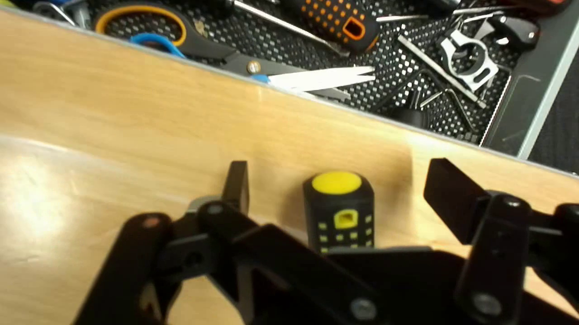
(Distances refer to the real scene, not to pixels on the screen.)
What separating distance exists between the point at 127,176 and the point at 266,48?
22.1 cm

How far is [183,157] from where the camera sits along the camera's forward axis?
6.13 inches

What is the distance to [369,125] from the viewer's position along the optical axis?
6.12 inches

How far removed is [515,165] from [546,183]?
19 mm

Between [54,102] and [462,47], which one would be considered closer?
[54,102]

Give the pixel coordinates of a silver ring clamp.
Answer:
(449, 55)

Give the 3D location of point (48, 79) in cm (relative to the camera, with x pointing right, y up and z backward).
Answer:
(-10.8, 3.8, -14.7)

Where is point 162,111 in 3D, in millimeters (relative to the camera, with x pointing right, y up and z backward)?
(-59, 24, -152)

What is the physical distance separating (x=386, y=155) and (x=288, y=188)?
1.95 inches

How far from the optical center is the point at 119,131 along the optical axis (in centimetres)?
15.2

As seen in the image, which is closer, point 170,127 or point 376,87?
point 170,127

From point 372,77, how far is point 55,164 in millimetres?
283

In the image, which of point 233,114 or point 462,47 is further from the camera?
point 462,47

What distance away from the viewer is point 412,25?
33.3cm

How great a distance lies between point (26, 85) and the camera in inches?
5.81

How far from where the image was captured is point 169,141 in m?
0.15

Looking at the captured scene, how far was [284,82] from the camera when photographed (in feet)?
1.10

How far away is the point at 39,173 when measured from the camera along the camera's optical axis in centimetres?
15.4
